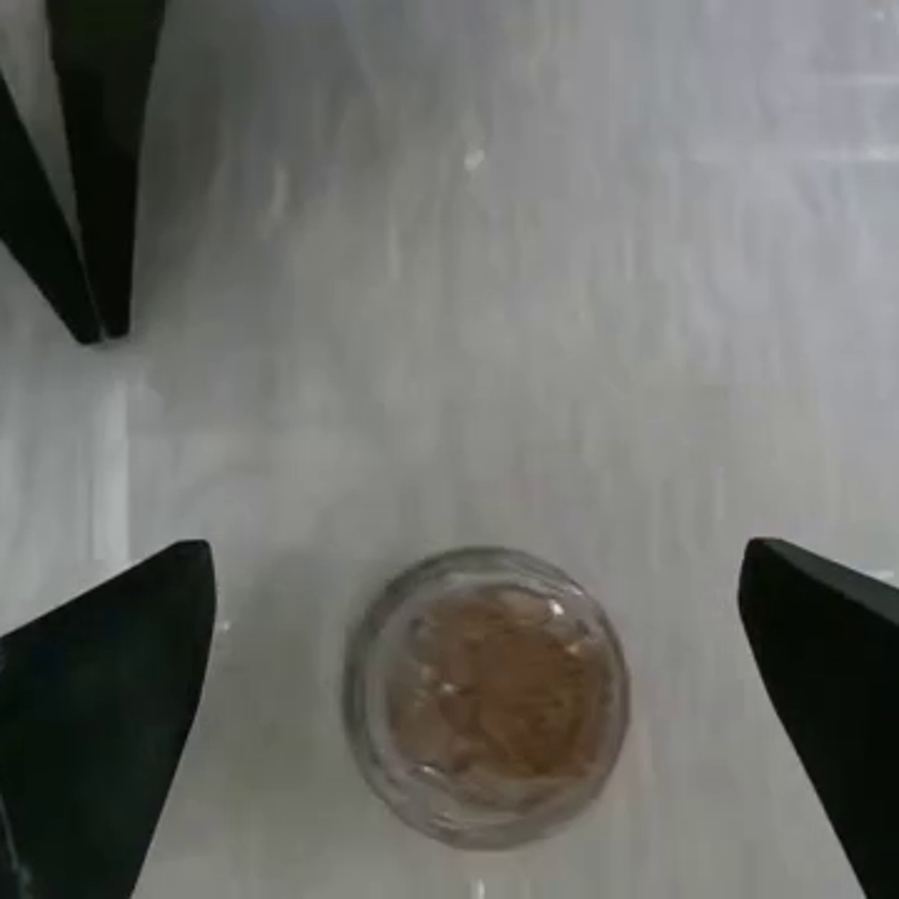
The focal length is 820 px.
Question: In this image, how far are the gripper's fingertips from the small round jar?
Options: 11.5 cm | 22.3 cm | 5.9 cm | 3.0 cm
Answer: 5.9 cm

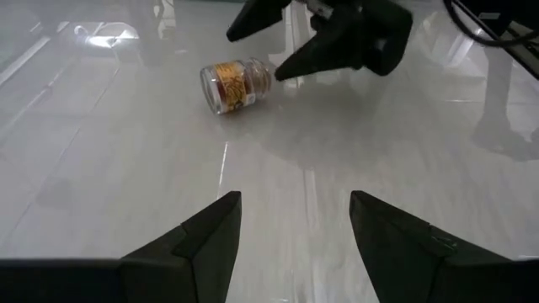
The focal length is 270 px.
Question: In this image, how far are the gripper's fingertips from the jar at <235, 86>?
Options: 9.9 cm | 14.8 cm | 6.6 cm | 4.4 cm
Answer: 14.8 cm

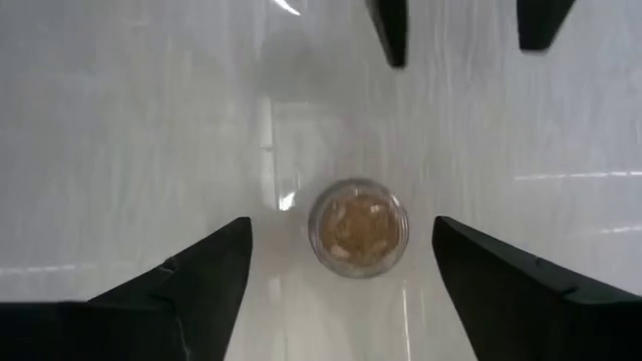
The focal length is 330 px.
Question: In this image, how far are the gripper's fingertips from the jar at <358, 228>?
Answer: 0.9 cm.

